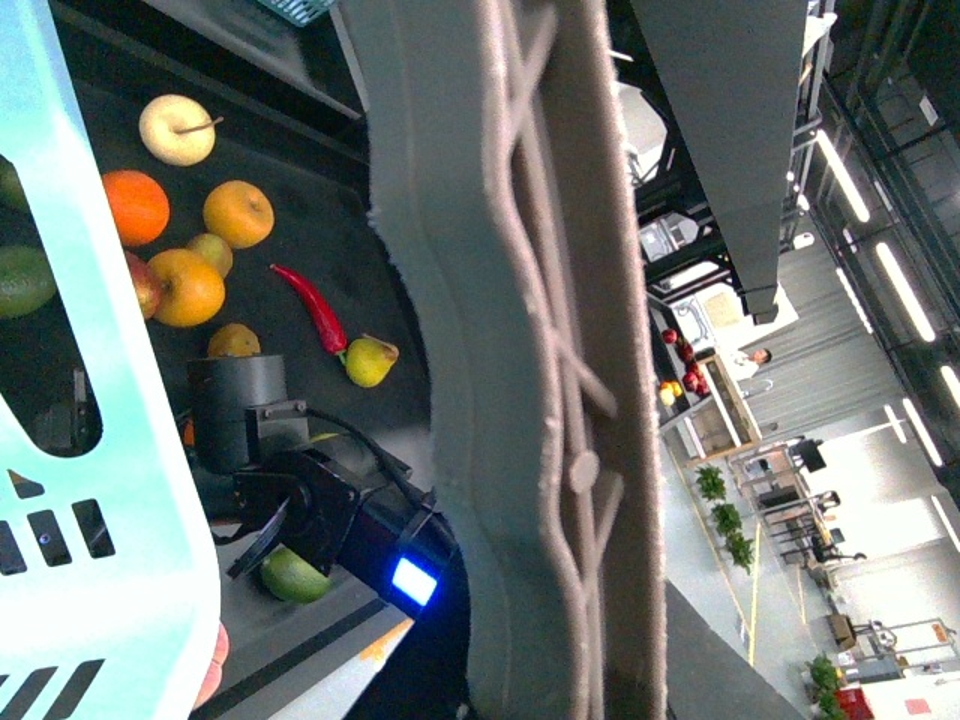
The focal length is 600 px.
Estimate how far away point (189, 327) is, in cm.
65.8
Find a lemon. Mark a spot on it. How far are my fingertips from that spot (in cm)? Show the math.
Where the fingertips would meet: at (531, 491), depth ≈ 10.2 cm
Lemon: at (234, 341), depth ≈ 65.7 cm
Forward = object depth − fingertip depth = 65.7 − 10.2 = 55.5 cm
Right of the fingertips ≈ -27.8 cm
Down from the fingertips ≈ -4.9 cm
Distance = √(forward² + right² + down²) = √(55.5² + (-27.8)² + (-4.9)²) = 62.3 cm
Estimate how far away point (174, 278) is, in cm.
59.0
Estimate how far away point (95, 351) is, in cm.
20.9
